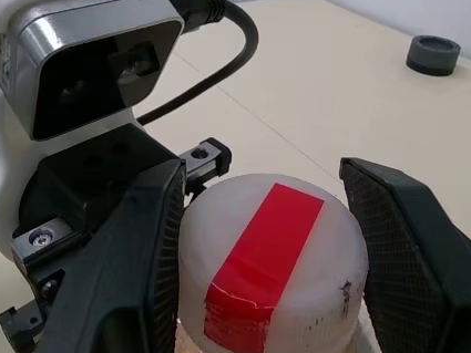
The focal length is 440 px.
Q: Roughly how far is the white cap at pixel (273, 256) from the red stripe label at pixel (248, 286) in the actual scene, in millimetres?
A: 8 millimetres
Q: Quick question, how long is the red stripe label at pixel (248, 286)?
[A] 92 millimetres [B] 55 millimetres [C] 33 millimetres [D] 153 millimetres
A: C
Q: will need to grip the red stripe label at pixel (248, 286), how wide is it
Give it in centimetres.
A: 1.1 centimetres
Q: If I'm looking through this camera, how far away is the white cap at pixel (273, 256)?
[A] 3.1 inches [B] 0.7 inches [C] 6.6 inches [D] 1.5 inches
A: A
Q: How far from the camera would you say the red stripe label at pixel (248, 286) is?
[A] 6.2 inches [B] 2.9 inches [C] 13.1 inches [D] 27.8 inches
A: B
